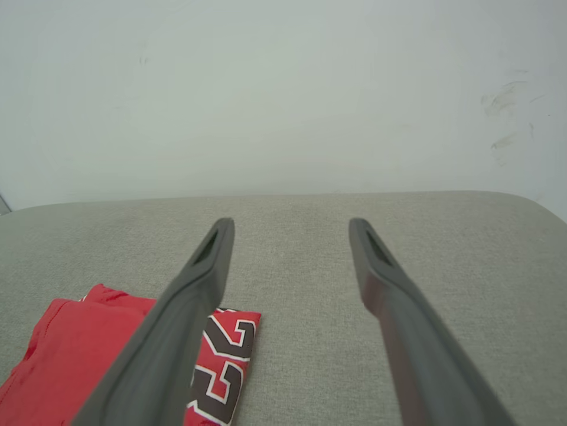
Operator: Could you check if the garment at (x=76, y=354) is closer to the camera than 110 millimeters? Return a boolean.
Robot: false
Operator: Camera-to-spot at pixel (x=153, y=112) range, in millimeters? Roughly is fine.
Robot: I'd estimate 673 millimeters.
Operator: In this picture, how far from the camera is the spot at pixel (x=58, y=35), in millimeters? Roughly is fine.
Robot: Its depth is about 610 millimeters.
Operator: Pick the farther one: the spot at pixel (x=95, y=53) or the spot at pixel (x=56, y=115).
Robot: The spot at pixel (x=56, y=115) sits farther back.
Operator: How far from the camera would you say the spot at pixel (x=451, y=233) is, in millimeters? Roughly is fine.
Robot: It's 387 millimeters away.
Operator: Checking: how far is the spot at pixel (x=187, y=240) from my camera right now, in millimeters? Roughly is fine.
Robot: It's roughly 429 millimeters from the lens.
